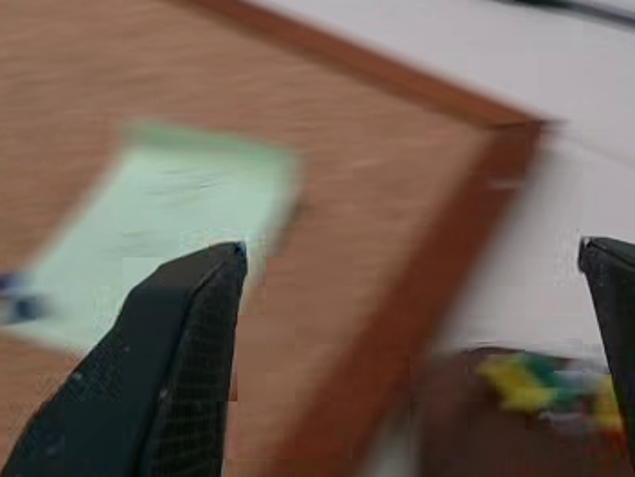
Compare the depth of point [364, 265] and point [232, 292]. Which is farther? point [364, 265]
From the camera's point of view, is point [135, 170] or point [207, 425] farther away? point [135, 170]
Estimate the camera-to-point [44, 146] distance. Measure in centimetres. 20.9 cm
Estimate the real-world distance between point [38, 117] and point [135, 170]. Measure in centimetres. 4.3 cm
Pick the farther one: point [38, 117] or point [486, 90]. point [486, 90]
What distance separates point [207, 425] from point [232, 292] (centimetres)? 2.0 cm
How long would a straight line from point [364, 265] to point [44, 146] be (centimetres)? 10.1 cm
